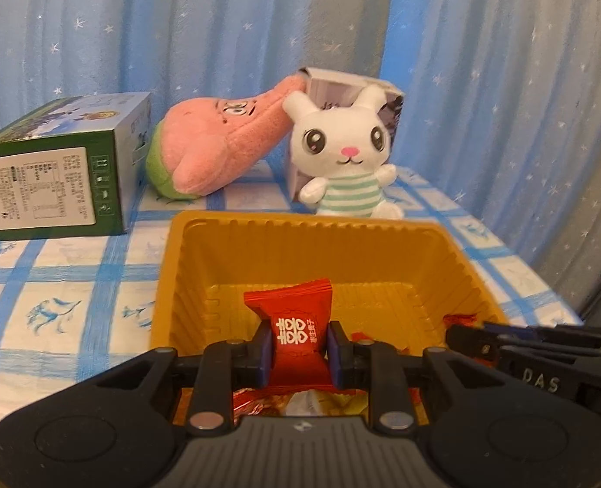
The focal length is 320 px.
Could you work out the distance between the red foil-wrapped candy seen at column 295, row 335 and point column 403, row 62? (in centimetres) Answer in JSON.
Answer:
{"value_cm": 66.8}
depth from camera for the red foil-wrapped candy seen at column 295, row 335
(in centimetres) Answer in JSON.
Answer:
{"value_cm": 14.3}
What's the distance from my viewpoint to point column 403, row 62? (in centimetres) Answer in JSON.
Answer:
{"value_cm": 59.7}
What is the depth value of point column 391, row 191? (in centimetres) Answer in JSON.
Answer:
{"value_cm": 57.5}
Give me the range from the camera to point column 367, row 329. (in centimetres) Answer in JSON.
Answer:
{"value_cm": 29.3}
